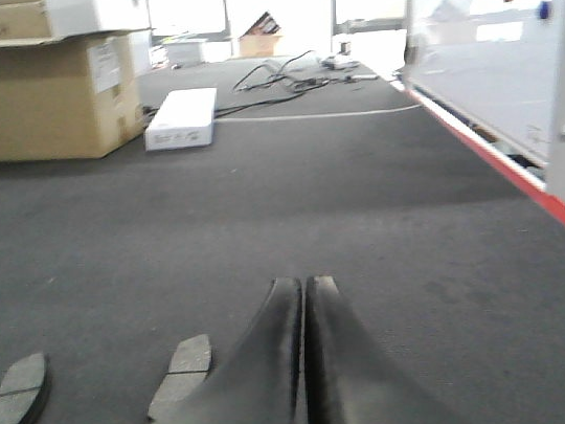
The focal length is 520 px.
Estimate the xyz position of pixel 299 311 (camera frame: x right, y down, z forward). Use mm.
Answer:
(4, 21, 108)

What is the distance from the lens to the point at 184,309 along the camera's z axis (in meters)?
0.519

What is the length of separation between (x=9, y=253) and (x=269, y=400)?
2.256 feet

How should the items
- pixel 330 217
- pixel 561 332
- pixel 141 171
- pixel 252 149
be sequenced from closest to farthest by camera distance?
pixel 561 332 < pixel 330 217 < pixel 141 171 < pixel 252 149

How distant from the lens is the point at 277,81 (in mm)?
1971

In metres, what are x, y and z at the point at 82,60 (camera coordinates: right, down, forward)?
(-0.427, -0.325, 1.110)

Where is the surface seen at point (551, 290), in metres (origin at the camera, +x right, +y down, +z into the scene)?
(0.258, 0.075, 0.495)

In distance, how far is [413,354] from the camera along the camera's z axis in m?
0.430

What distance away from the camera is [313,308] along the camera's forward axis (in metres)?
0.108

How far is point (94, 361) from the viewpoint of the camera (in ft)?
1.510

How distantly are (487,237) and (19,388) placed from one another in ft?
1.618

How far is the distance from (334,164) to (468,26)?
594 mm

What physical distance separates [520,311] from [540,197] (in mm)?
288

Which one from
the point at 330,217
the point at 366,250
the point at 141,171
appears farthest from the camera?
the point at 141,171

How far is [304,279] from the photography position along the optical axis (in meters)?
0.555

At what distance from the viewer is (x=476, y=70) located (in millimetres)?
1147

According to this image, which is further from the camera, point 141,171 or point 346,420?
point 141,171

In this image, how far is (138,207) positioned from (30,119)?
0.532 meters

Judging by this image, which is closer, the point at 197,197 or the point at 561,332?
the point at 561,332

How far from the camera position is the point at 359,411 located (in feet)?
0.238

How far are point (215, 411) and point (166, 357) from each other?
405 mm

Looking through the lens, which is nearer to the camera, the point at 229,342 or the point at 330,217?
the point at 229,342

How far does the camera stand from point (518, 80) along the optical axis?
0.907 m
